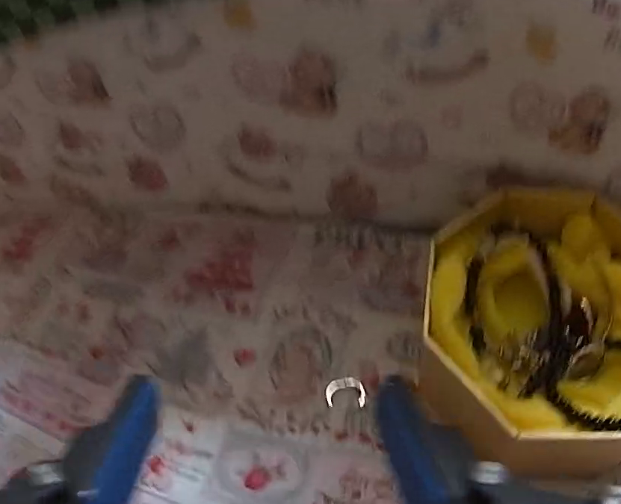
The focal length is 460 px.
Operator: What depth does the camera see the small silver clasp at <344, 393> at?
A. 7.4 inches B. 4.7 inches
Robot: A.
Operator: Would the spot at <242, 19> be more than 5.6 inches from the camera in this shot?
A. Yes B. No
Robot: A.
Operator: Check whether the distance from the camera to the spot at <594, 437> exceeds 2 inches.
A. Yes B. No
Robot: A.
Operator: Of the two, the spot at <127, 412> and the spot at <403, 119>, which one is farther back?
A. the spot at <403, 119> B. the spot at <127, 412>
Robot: A.
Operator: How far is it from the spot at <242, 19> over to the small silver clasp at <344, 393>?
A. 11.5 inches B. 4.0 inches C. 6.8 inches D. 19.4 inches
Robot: C.
